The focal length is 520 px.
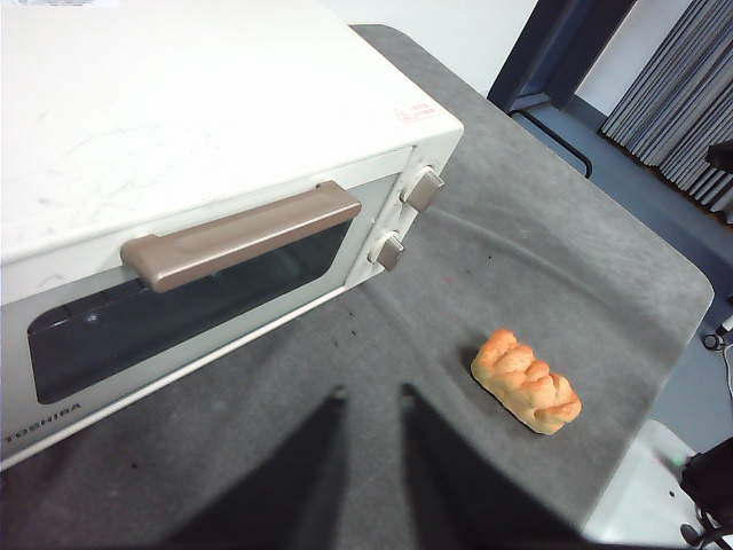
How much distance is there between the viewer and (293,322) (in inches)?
18.95

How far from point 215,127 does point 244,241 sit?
0.252ft

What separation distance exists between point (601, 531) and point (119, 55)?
1.701 ft

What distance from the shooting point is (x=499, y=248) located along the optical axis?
690mm

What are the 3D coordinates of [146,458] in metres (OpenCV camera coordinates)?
(-0.157, 0.126, 0.358)

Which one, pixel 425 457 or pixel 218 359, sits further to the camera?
pixel 218 359

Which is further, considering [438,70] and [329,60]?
[438,70]

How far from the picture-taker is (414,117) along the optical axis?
1.268ft

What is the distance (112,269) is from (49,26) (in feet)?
0.527

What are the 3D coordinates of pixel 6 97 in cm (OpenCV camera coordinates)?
(-17.5, -8.5, 24.7)

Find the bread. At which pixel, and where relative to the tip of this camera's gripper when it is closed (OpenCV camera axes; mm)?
[526,382], offset (138, 69, 358)

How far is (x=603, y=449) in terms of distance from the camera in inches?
20.53

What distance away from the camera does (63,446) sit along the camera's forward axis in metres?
0.344

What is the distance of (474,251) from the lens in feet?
2.180

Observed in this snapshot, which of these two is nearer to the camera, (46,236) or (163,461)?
(46,236)

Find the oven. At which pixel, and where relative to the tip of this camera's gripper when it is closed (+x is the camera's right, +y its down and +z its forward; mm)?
(173, 103), offset (-114, -126, 168)

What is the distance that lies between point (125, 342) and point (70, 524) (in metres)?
0.121

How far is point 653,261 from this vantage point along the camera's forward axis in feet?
2.696

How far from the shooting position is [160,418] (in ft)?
1.244
